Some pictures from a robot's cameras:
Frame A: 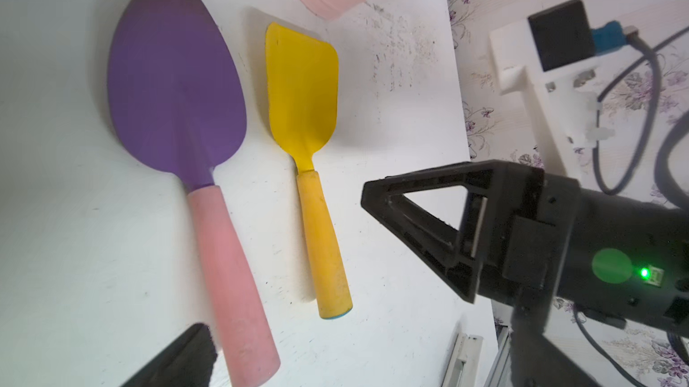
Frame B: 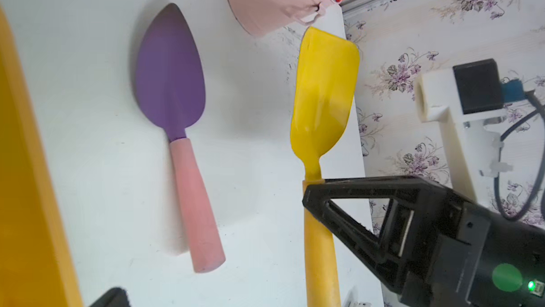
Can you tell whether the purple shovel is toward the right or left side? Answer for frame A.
Left
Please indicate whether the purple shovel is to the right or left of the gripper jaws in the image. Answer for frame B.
Left
